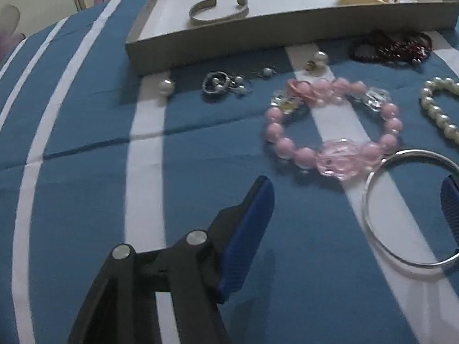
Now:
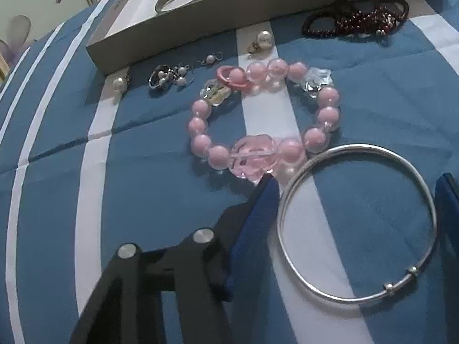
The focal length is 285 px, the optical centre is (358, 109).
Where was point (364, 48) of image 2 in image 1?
[404, 73]
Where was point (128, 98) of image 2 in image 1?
[177, 102]
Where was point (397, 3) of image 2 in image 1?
[421, 37]
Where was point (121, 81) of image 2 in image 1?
[169, 83]
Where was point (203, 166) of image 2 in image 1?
[285, 167]
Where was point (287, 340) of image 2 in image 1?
[390, 306]
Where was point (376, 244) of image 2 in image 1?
[445, 220]
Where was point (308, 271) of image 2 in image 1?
[399, 245]
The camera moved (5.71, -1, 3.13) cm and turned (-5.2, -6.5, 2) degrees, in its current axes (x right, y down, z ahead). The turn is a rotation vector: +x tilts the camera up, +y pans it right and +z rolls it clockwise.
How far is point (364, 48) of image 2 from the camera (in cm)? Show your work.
Same point in image 1: (404, 73)
Lens distortion: small
Corrected for the turn = (404, 73) rotated by (5.2, 6.5, -2) degrees = (437, 43)
Shift in x = 437 - 364 = 73 px
Pixels from centre = 437 - 358 = 79 px
Depth = (focal length × move right - pixels from centre × move ahead) / shift = (285 × 5.71 - 79 × 3.13) / 73 = (1627.35 - 247.27) / 73 = 1380.08 / 73 = 18.9 cm
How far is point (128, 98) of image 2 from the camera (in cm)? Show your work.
Same point in image 1: (177, 102)
Lens distortion: too large to triangulate
Estimated depth ≈ 15.8 cm
